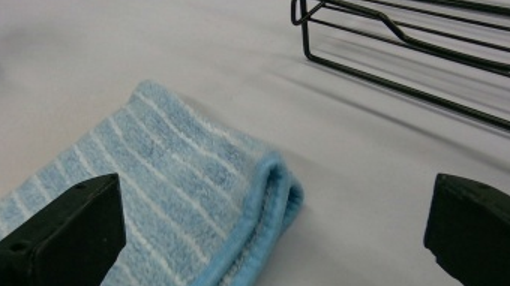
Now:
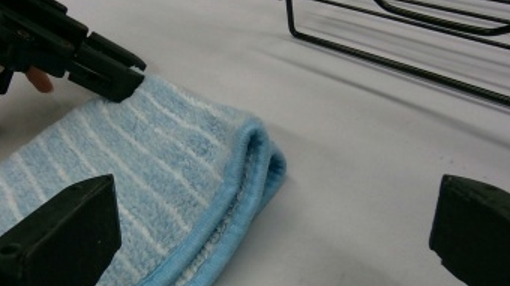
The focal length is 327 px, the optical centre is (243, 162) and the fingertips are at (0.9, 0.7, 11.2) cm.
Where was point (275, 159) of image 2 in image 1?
[293, 189]
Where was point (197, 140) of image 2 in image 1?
[214, 168]
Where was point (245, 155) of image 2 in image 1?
[265, 188]
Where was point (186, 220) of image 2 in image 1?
[205, 252]
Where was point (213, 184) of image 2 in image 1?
[232, 216]
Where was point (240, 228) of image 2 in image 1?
[259, 261]
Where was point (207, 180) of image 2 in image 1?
[225, 211]
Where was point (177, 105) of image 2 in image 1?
[194, 130]
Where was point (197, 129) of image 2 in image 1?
[214, 157]
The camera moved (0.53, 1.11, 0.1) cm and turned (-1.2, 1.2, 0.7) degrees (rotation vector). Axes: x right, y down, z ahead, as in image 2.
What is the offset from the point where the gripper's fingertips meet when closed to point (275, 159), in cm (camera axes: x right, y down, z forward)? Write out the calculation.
Match in image 1: (293, 189)
Lens distortion: small
Corrected for the turn = (293, 189) rotated by (1.2, -1.2, -0.7) degrees = (286, 181)
Shift in y = 181 - 159 = 22 px
Pixels from centre = 181 - 162 = 19 px
Depth = (focal length * move down - pixels from centre * move ahead) / shift = (327 * 1.11 - 19 * 0.1) / 22 = (362.97 - 1.9) / 22 = 361.07 / 22 = 16.4 cm
Right of the camera = (x - centre x) * depth / focal length = (275 - 243) * 16.4 / 327 = 1.6 cm
Down from the camera = (y - centre y) * depth / focal length = (159 - 162) * 16.4 / 327 = -0.2 cm
Offset = (right, down, depth) - fingertips = (1.6, -0.2, 16.4) - (0.9, 0.7, 11.2) = (0.7, -0.9, 5.2) cm
Between the fingers? no
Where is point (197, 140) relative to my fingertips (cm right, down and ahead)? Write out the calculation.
Match in image 1: (214, 168)
Lens distortion: small
Corrected for the turn = (214, 168) rotated by (1.2, -1.2, -0.7) degrees = (207, 162)
Shift in y = 162 - 140 = 22 px
Pixels from centre = 162 - 162 = 0 px
Depth = (focal length * move down - pixels from centre * move ahead) / shift = (327 * 1.11 - 0 * 0.1) / 22 = (362.97 - 0) / 22 = 362.97 / 22 = 16.5 cm
Right of the camera = (x - centre x) * depth / focal length = (197 - 243) * 16.5 / 327 = -2.3 cm
Down from the camera = (y - centre y) * depth / focal length = (140 - 162) * 16.5 / 327 = -1.1 cm
Offset = (right, down, depth) - fingertips = (-2.3, -1.1, 16.5) - (0.9, 0.7, 11.2) = (-3.2, -1.8, 5.3) cm
Between the fingers? no
